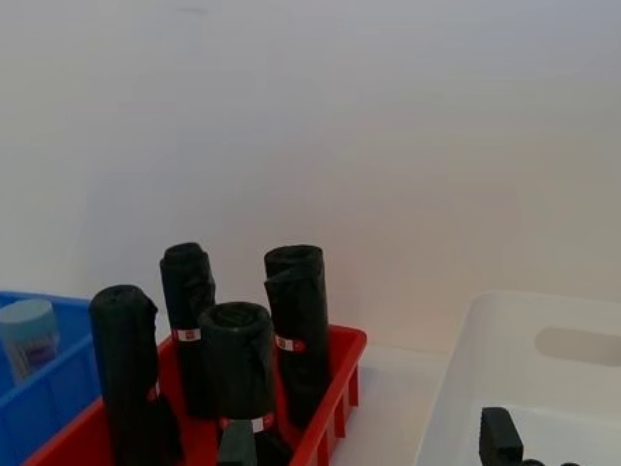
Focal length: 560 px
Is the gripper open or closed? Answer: It is open.
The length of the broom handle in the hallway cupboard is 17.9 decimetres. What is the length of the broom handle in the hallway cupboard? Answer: The broom handle is 17.9 decimetres long.
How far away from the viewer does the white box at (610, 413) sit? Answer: about 0.453 m
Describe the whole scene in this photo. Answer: Three plastic bins, one blue, one red and one white, sit side by side in front of a plain pale wall. Four black rolls with red and white labels stand upright in the red bin, and a small container with a pale blue lid is in the blue one. Dark gripper fingers show at the bottom edge.
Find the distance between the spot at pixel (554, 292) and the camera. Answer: about 0.526 m
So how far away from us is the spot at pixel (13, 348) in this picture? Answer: about 0.536 m
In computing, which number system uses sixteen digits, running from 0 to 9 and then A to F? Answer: That number system is called hexadecimal.
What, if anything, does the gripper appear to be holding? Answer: Nothing
